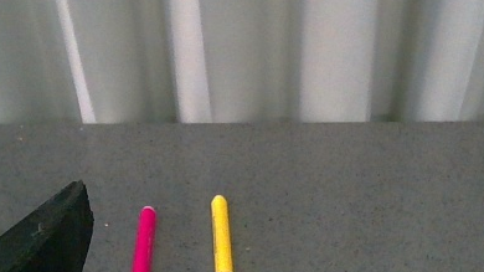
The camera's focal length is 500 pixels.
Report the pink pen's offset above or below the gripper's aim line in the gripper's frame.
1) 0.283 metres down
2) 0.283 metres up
1
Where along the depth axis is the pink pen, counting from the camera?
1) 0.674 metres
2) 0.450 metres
2
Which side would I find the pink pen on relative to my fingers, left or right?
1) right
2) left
2
